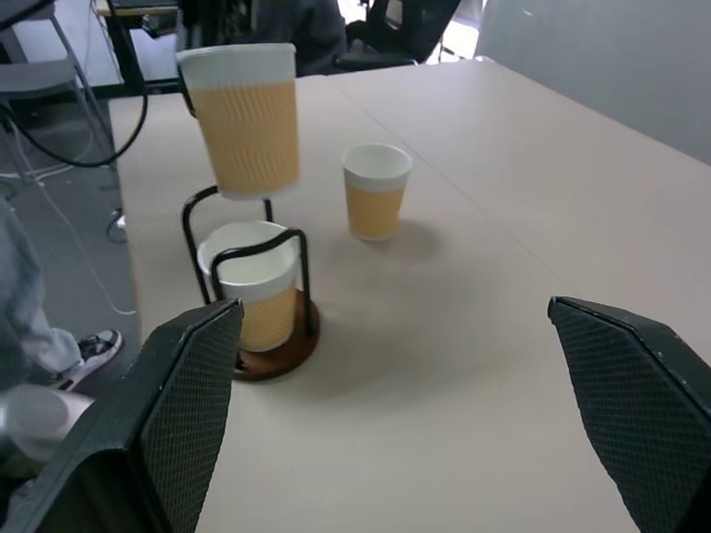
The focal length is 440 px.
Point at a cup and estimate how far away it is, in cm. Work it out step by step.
Location: (379, 210)
Edge pixels: (377, 144), (377, 240)
Size in pixels = 240 - 144 = 96 px
Actual size ≈ 9.9 cm
Distance = focal length · actual size / size in pixels = 440 · 9.9 / 96 = 45.4 cm
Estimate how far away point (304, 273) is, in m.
0.318
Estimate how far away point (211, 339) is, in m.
0.083
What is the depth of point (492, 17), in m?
1.036
